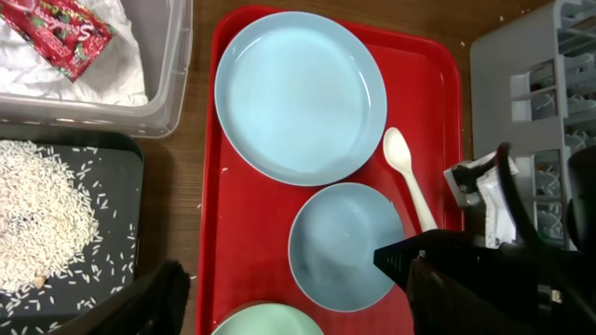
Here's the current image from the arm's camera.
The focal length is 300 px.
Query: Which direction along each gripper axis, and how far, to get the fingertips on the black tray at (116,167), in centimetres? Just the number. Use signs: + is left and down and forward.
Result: (17, 5, 18)
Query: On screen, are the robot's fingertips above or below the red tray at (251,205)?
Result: Below.
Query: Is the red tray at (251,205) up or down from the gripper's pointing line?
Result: down
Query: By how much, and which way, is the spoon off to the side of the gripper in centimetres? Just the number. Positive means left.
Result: -11
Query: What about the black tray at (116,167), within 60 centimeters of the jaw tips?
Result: Yes.
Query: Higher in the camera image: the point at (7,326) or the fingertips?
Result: The fingertips.
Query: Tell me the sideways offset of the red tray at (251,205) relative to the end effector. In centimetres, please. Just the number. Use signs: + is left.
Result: 5
